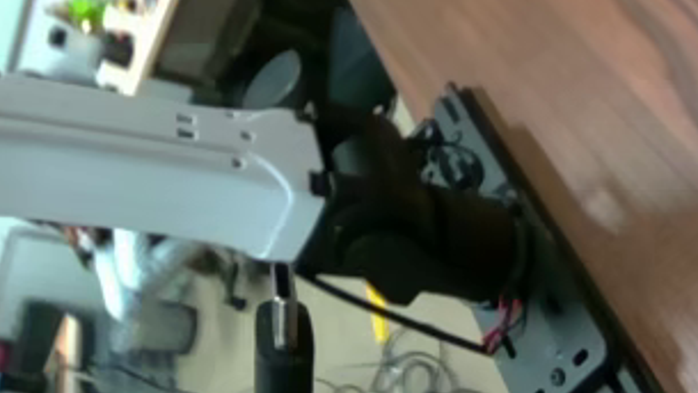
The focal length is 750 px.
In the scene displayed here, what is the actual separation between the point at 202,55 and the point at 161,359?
1.366 metres

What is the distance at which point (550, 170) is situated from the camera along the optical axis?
1.535 ft

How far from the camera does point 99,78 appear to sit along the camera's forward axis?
2328mm

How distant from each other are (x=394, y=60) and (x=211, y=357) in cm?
241.8

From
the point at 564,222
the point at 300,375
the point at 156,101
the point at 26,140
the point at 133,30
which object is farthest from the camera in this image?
the point at 133,30

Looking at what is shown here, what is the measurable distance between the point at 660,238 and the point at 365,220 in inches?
6.09

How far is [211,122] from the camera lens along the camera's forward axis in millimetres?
339

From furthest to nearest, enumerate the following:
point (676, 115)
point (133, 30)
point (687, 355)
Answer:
1. point (133, 30)
2. point (676, 115)
3. point (687, 355)

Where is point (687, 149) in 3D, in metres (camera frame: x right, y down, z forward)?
(0.168, -0.024, 0.387)

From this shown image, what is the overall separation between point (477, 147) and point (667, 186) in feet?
0.413

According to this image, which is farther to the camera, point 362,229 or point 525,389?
point 525,389

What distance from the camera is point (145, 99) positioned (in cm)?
33.0

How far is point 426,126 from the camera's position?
547 millimetres

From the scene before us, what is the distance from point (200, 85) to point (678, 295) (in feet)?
8.208

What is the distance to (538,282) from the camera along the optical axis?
414mm

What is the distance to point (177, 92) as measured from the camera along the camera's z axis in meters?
2.745

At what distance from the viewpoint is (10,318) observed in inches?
125.51

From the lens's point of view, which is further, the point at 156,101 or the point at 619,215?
the point at 619,215

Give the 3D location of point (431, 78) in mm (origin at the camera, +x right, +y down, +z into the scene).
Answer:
(64, -94, 604)

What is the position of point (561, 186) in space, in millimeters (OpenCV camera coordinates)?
(126, -6, 458)

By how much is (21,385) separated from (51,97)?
1.499 meters

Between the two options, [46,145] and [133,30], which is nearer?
[46,145]

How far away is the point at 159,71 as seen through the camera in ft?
8.664
